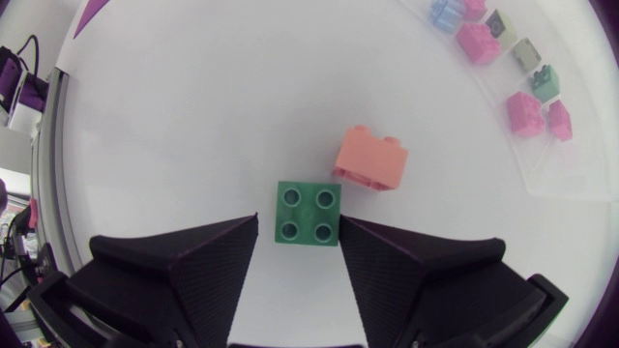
> Tell me: the surface at (224,72) or the surface at (426,286), which is nearer the camera?
the surface at (426,286)
> In terms of distance to the camera, which is greater: the surface at (352,140) or the surface at (143,266)?
the surface at (352,140)
> Using depth, how far is the surface at (143,266) from the surface at (426,286), in m?
about 0.067 m
> Estimate how far the surface at (464,126) lies from the surface at (352,140) in the physical scene. (in m)
about 0.097 m
> Would you say the surface at (281,339) lies more than 0.24 m from where the camera is?
no
> In three-dimensional space, how far apart are the surface at (267,159) and the surface at (224,72), in m?
about 0.074 m
> Give me the range from the camera to the surface at (267,159). (in m)
about 0.130 m
